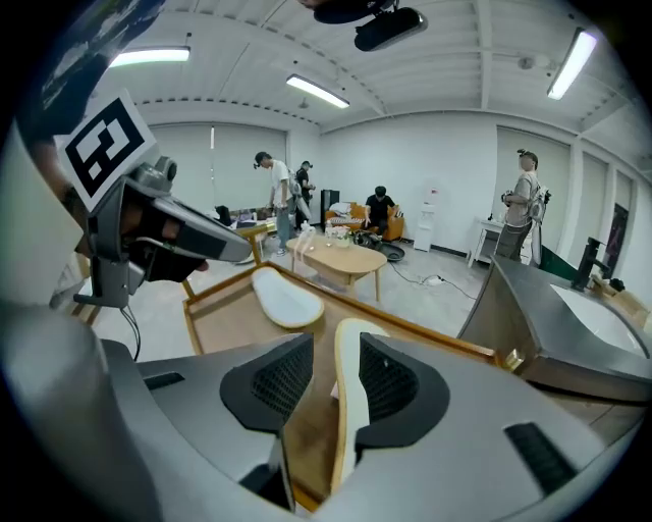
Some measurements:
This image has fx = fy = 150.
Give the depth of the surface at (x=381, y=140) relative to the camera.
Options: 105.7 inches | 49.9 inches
105.7 inches
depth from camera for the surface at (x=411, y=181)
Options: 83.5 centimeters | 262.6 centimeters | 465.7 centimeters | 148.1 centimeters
262.6 centimeters
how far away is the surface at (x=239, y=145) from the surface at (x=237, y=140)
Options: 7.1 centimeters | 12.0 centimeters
12.0 centimeters
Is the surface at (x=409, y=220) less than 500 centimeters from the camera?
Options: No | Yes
Yes
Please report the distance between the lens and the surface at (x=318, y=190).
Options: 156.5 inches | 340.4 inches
156.5 inches
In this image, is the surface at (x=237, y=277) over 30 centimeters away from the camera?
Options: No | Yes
Yes
